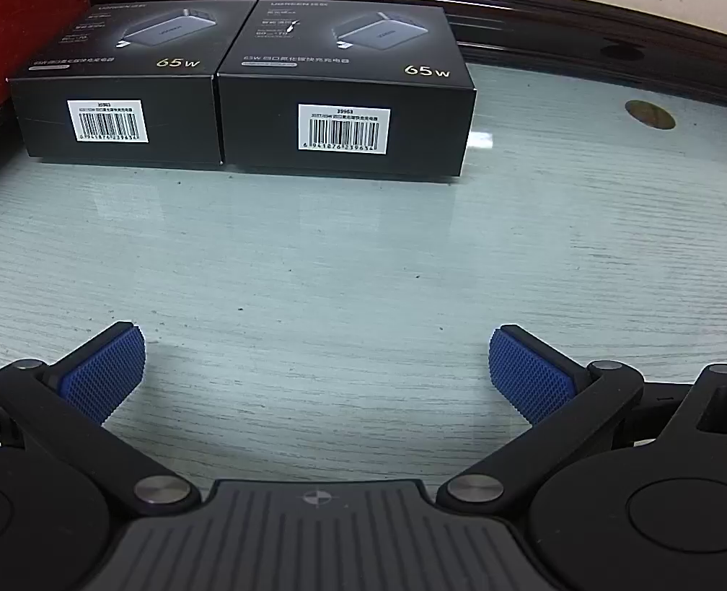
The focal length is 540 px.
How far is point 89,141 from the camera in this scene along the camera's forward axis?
0.207 metres

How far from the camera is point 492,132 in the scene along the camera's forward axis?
0.258m

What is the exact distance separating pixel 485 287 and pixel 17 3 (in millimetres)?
242

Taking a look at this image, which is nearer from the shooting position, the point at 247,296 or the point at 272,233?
the point at 247,296

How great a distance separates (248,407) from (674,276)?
17.1 cm

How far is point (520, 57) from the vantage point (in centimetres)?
30.4

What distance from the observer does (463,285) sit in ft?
0.617

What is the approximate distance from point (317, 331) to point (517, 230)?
0.093 m

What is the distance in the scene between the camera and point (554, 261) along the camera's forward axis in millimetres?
199

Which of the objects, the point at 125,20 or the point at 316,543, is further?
the point at 125,20

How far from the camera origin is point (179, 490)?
0.064 metres

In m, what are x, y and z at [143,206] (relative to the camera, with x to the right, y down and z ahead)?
(-0.089, -0.034, 0.204)

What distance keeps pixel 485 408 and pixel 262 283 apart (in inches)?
3.32

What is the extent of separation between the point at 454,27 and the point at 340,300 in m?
0.207

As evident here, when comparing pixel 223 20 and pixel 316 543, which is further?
pixel 223 20

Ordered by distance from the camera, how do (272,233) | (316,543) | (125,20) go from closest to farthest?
(316,543)
(272,233)
(125,20)

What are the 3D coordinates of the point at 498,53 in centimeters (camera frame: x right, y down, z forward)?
(8.6, -14.6, 30.4)

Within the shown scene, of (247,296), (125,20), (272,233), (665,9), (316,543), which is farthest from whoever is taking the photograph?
(665,9)

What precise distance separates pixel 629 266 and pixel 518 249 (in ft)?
0.158

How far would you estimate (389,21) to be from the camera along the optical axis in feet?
0.758

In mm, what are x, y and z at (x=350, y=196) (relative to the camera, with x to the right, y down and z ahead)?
(-5, -40, 217)

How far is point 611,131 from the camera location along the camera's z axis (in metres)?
0.269

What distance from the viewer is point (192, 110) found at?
0.648 feet
